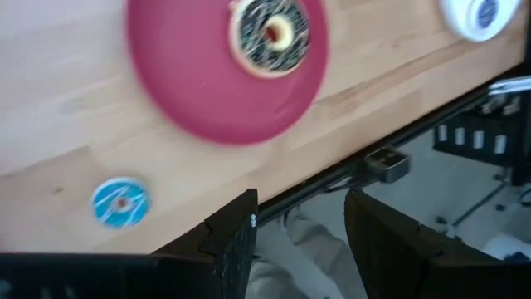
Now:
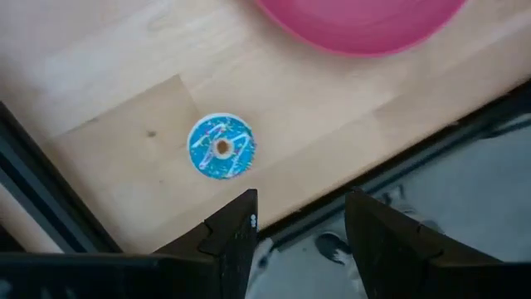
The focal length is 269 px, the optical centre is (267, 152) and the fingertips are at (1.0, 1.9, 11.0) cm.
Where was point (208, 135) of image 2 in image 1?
[111, 195]
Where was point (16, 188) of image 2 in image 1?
out of view
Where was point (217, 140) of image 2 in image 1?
[119, 198]
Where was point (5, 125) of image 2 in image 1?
out of view
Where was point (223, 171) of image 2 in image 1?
[121, 222]
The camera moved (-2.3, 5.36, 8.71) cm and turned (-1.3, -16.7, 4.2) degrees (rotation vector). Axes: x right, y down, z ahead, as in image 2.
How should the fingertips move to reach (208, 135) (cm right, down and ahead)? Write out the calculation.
Match in image 1: (111, 195)
Lens distortion: small
Corrected for the turn = (111, 195) rotated by (1.3, 16.7, -4.2) degrees = (206, 192)
Disparity in y = 192 − 135 = 57 px
Pixels from centre = 192 − 152 = 40 px
Depth = (focal length × move down − pixels from centre × move ahead) / disparity = (269 × 5.36 − 40 × 8.71) / 57 = (1441.84 − 348.4) / 57 = 1093.44 / 57 = 19.2 cm
Right of the camera = (x − centre x) × depth / focal length = (208 − 267) × 19.2 / 269 = -4.2 cm
Down from the camera = (y − centre y) × depth / focal length = (135 − 152) × 19.2 / 269 = -1.2 cm
From the fingertips = (right, down, depth) − fingertips = (-4.2, -1.2, 19.2) − (1.0, 1.9, 11.0) = (-5.2, -3.1, 8.2) cm
If I closed now, would that point be between the fingertips? no
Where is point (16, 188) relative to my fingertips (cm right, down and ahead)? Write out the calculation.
Match in image 1: out of view, so can't triangulate
Estimated depth ≈ 17.2 cm
Right of the camera ≈ -16.3 cm
Down from the camera ≈ 2.4 cm
From the fingertips = (right, down, depth) − fingertips = (-16.3, 2.4, 17.2) − (1.0, 1.9, 11.0) = (-17.3, 0.5, 6.2) cm
If I closed now, would that point be between the fingertips? no
